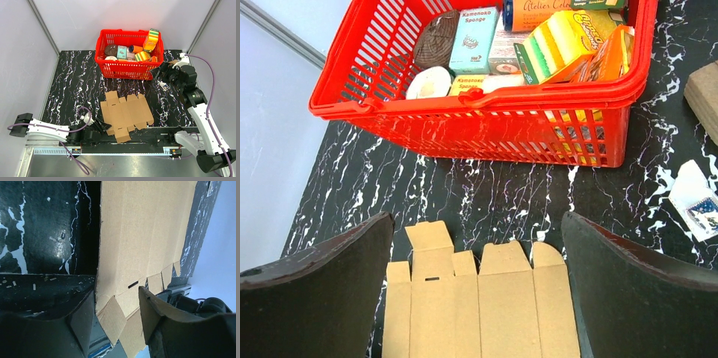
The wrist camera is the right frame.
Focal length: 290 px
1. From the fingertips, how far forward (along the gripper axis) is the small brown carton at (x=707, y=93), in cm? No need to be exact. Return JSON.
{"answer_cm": 23}
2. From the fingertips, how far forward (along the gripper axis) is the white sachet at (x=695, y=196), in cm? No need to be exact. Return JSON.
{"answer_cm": 14}
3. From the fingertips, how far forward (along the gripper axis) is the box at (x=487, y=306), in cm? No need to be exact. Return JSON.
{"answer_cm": 6}
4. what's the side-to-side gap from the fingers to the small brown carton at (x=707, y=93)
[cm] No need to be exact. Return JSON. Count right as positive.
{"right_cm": 28}
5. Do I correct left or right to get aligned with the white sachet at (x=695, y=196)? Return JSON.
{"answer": "right"}
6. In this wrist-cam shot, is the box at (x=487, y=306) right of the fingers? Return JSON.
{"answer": true}
